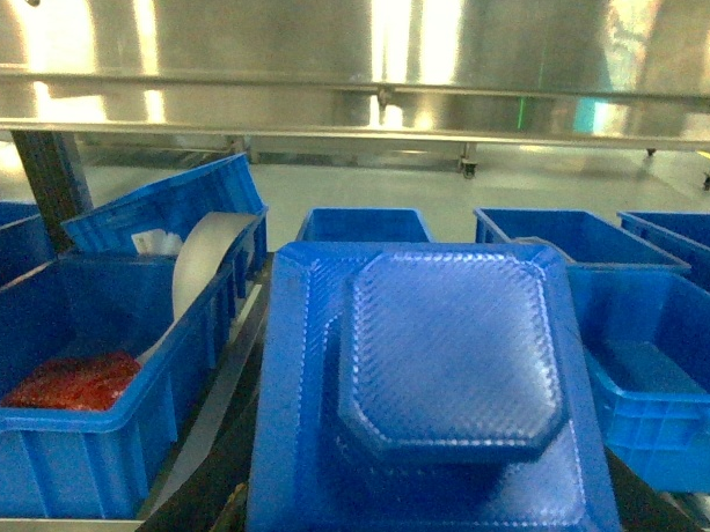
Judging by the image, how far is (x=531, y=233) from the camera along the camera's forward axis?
1.383m

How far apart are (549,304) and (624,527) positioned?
0.029 m

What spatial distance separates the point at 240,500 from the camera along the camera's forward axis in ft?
0.200

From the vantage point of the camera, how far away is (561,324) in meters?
0.063

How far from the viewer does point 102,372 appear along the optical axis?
798 millimetres

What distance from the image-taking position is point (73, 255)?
94.9 centimetres

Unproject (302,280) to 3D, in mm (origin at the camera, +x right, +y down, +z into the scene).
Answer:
(-7, 2, 65)

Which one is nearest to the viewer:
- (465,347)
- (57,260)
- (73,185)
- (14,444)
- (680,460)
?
(465,347)

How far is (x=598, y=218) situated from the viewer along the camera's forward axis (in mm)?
1299

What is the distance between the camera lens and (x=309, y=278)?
6.5 centimetres

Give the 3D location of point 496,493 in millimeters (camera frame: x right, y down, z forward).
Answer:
(19, 30, 61)

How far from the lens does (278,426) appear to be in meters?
0.061

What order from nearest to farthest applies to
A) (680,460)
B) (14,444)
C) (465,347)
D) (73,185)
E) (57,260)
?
(465,347), (14,444), (680,460), (57,260), (73,185)

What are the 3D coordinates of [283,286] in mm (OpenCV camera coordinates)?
(-10, 3, 65)

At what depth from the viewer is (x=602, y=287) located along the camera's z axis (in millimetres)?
940

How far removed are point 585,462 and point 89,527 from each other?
2.086ft

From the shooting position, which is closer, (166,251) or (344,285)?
(344,285)

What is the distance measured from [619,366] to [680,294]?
18.5 cm

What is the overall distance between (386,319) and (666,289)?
107.4 centimetres

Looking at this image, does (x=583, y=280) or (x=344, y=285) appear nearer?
(x=344, y=285)

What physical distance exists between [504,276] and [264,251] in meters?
1.306

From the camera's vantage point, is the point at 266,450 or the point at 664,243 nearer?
the point at 266,450
